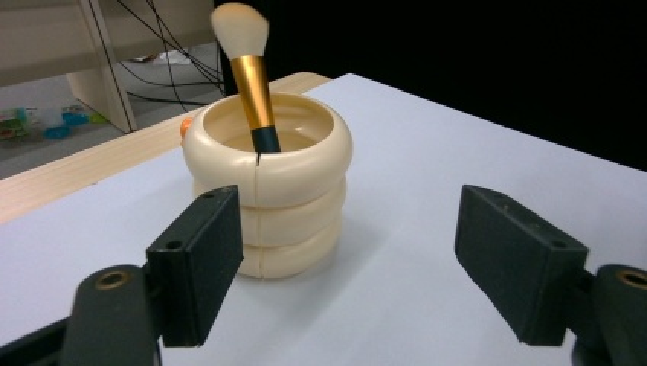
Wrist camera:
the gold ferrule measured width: 0.018 m
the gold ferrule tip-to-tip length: 0.045 m
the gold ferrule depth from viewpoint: 0.211 m
